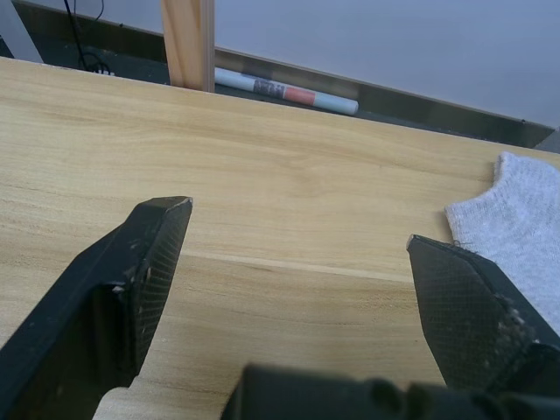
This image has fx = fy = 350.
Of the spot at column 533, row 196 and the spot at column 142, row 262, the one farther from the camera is the spot at column 533, row 196.
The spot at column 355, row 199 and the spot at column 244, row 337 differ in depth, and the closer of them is the spot at column 244, row 337.
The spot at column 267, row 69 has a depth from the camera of 44 inches.
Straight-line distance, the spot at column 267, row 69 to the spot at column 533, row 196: 41 inches.
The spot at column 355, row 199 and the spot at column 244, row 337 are 4 inches apart.
